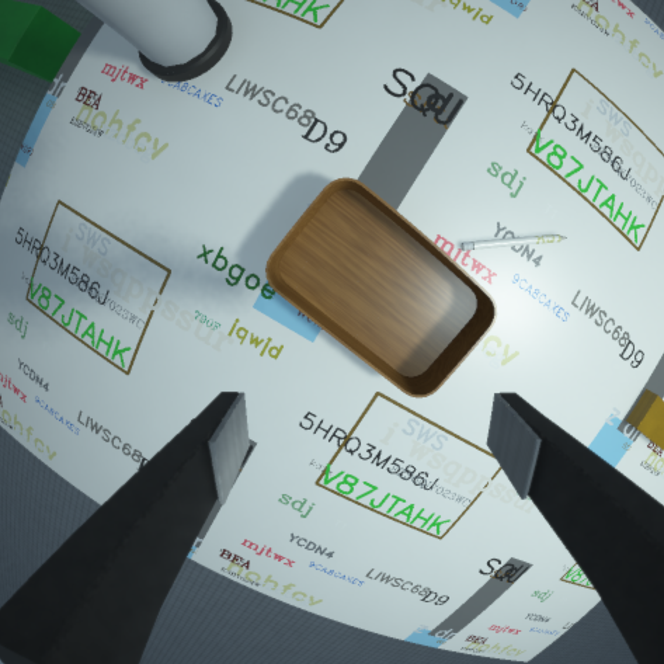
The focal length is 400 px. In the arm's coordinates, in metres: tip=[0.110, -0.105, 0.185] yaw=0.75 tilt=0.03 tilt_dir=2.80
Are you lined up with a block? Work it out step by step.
Block: at (654, 419)
Going straight down, the gripper lands at: (358, 320)
Offset right in the image ≈ 0.330 m
Offset up in the image ≈ -0.100 m
Image right, in the arm's axes = (cos(yaw), sin(yaw)) = (cos(0.75), sin(0.75)) = (0.732, 0.682)
Image up, in the arm's axes = (-sin(yaw), cos(yaw)) = (-0.682, 0.732)
Move = offset right × image right + offset up × image up = 0.330 × (0.732, 0.682) + (-0.100) × (-0.682, 0.732) = (0.310, 0.152) m
New position = tip + move = (0.110, -0.105) + (0.310, 0.152) = (0.420, 0.047) m
Length of the move = √(0.310² + 0.152²) = 0.345 m
Lined up (within 0.02 m)? 0.345 ≥ 0.02, so no
